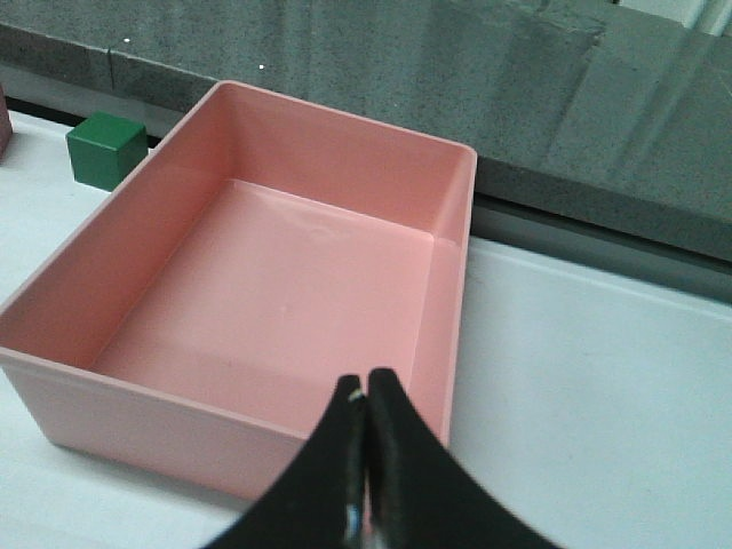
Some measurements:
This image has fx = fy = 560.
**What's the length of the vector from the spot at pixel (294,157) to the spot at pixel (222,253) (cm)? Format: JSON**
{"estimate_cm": 11.9}

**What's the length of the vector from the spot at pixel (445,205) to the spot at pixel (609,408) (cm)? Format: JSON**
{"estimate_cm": 22.3}

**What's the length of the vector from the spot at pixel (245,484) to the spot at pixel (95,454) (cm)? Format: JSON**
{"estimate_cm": 9.6}

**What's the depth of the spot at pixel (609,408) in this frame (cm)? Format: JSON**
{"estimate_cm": 44.8}

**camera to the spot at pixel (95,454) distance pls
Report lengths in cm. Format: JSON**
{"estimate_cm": 34.3}

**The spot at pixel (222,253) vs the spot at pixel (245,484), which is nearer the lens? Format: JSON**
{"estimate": "spot at pixel (245,484)"}

